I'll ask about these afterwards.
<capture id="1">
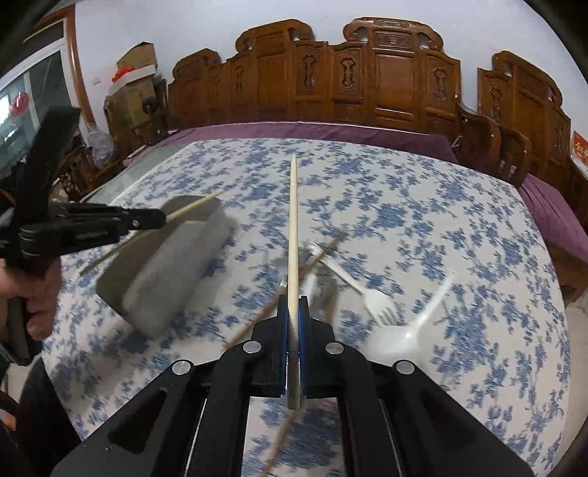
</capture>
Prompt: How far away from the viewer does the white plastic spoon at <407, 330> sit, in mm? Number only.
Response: 197

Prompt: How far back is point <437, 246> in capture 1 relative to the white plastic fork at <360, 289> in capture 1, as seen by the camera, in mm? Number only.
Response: 43

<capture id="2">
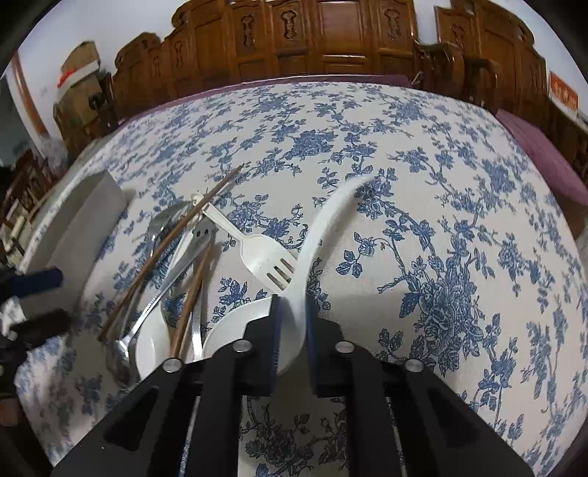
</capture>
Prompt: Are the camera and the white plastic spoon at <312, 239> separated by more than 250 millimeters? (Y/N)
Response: N.

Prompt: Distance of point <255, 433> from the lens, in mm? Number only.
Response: 92

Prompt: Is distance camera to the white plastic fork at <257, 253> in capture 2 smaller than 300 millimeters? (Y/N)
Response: Y.

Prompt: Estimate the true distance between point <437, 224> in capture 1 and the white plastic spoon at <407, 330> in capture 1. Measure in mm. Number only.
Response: 192

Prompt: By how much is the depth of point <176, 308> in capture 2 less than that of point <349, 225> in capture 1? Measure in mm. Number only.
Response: 176

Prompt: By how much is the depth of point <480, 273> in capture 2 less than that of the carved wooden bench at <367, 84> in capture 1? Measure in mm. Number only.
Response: 765

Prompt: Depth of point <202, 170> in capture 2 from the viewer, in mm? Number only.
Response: 239

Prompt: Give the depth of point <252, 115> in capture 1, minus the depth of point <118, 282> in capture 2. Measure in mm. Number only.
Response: 1085

